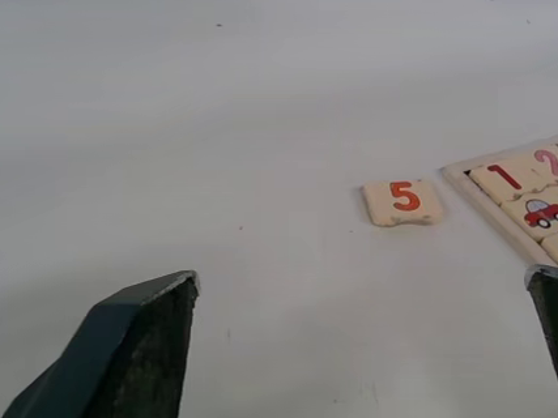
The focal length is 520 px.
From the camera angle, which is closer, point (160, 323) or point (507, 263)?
point (160, 323)

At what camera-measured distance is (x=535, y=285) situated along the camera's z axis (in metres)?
0.097

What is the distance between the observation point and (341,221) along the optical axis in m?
0.238

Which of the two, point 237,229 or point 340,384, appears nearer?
point 340,384

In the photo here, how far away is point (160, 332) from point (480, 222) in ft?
0.656

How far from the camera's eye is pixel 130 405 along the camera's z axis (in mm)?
68

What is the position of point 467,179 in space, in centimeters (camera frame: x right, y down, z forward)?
(9.9, -1.5, 26.7)

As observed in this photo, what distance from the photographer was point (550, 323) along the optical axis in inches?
3.56

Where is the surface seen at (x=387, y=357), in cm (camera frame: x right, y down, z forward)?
(4.0, 5.5, 18.7)

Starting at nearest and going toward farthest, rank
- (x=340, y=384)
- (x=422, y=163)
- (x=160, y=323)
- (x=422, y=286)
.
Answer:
(x=160, y=323) < (x=340, y=384) < (x=422, y=286) < (x=422, y=163)

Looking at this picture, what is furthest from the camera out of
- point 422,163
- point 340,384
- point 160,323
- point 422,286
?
point 422,163

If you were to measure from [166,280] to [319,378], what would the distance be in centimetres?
10.1

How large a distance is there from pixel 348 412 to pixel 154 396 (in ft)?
0.361

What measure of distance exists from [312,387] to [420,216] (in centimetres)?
10.3

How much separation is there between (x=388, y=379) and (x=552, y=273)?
0.332 ft

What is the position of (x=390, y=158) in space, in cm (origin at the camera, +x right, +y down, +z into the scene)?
(5.9, -2.7, 27.5)

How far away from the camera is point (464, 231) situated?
0.239m

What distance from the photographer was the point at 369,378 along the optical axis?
18.0 cm

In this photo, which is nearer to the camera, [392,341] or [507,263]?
[392,341]

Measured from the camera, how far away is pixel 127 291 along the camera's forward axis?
87mm

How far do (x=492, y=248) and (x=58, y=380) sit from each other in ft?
0.692

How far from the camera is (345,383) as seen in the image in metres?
0.178

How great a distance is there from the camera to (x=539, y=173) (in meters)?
0.273
